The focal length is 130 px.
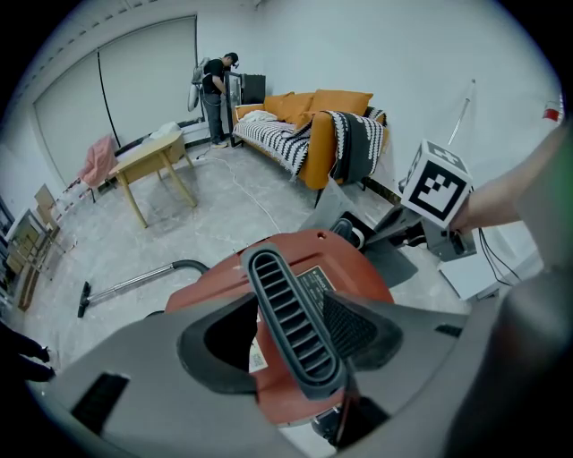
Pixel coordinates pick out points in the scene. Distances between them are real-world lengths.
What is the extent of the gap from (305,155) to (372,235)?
57.5 centimetres

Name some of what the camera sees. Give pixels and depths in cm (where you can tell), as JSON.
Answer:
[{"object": "red vacuum", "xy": [363, 266], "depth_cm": 13.8}, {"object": "black ribbed handle", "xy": [285, 300], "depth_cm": 10.5}, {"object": "wooden table", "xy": [152, 161]}, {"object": "orange sofa", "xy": [314, 113]}]

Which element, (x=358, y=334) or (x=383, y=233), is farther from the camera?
(x=383, y=233)

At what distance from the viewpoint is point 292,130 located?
754mm

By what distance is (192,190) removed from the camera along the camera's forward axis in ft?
3.229

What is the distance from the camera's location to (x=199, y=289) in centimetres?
12.7

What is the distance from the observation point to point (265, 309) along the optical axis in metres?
0.099

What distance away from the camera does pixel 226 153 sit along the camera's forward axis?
1.560 m

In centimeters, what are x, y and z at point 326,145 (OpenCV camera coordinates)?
(17.3, -39.1, 56.2)

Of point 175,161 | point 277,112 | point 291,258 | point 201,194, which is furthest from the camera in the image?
point 277,112

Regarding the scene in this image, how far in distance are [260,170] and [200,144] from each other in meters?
1.851

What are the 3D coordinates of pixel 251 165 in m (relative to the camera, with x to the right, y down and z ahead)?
(-0.391, -0.665, 1.300)

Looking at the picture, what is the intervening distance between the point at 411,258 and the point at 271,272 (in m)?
0.925

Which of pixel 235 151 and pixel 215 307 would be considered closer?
pixel 215 307

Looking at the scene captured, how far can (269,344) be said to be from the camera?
95mm

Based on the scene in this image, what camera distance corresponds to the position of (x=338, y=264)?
0.467 ft

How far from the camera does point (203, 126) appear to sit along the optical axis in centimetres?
187.3

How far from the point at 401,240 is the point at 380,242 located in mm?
35
